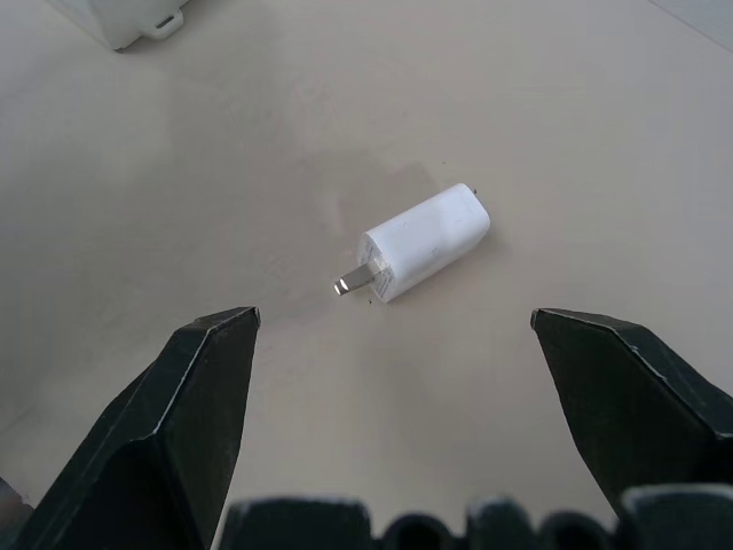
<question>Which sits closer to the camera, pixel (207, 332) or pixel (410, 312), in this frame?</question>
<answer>pixel (207, 332)</answer>
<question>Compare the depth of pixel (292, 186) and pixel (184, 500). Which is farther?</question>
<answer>pixel (292, 186)</answer>
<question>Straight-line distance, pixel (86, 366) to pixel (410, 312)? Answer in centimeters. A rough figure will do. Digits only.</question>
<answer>13</answer>
